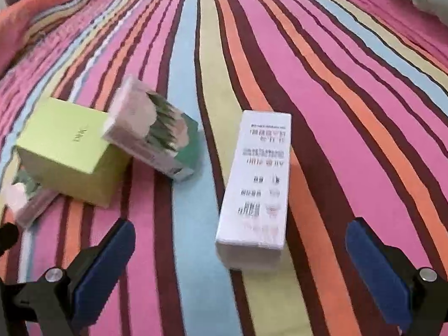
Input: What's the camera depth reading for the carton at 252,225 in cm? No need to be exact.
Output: 11cm
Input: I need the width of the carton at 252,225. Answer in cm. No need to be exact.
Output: 3cm
